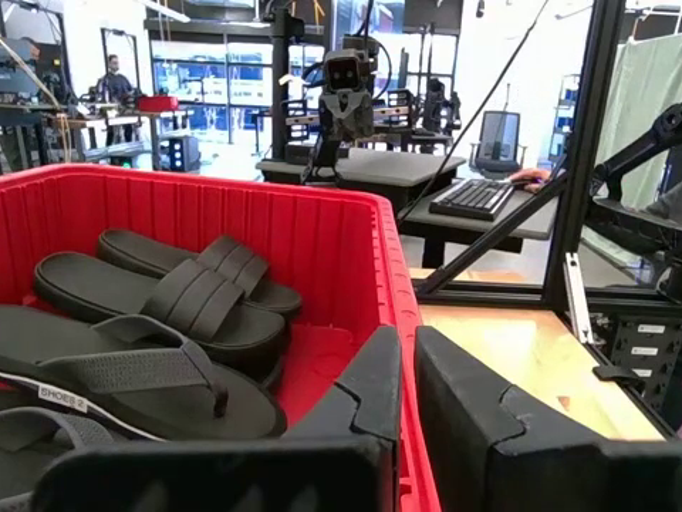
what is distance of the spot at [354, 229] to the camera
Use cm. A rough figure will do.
about 61 centimetres
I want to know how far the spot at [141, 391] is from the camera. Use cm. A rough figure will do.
about 35 centimetres
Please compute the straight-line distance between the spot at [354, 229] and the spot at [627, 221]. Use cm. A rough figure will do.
about 57 centimetres
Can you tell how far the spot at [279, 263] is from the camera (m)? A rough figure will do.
about 0.64 metres
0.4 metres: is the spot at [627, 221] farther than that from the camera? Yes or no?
yes
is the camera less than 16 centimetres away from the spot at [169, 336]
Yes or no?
no
